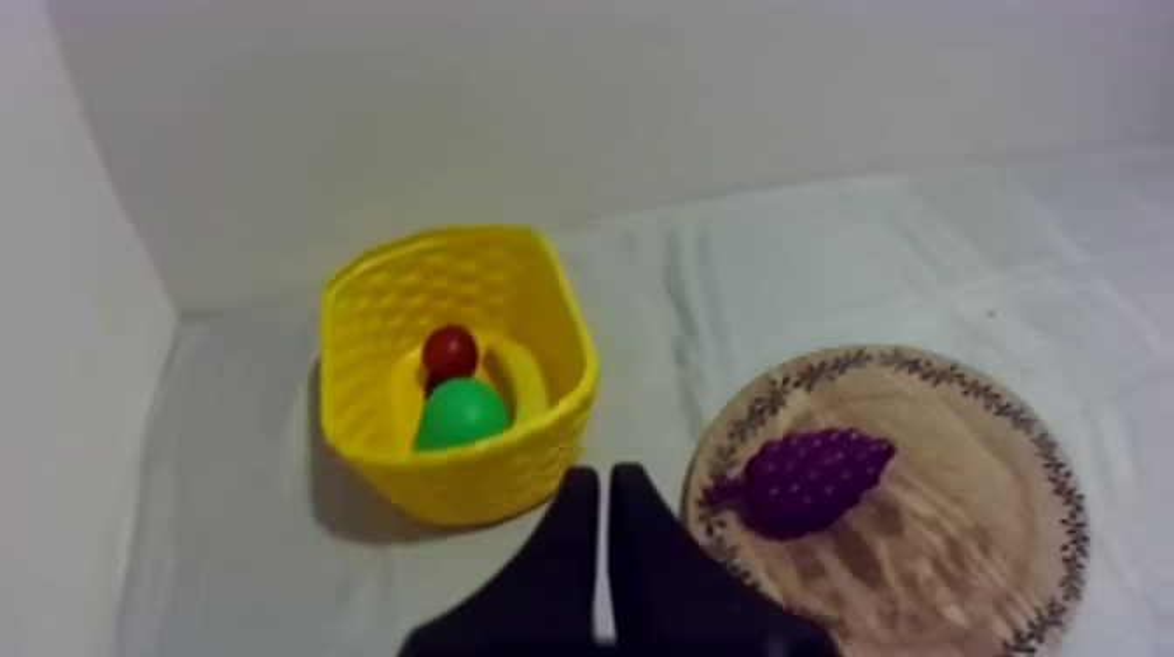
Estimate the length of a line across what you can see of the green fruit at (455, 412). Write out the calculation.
Actual span ≈ 6.5 cm
Edge pixels: (419, 424), (499, 398)
Span in the image = √((499 - 419)² + (424 - 398)²) = 84 px
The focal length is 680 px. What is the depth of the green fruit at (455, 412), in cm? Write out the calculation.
Distance from the camera = focal length × actual span / span in the image = 680 × 6.5 / 84 = 52.6 cm
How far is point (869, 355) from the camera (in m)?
0.58
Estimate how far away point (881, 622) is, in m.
0.40
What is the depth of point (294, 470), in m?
0.56
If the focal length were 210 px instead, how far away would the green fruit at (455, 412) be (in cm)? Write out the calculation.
Distance from the camera = focal length × actual span / span in the image = 210 × 6.5 / 84 = 16.2 cm
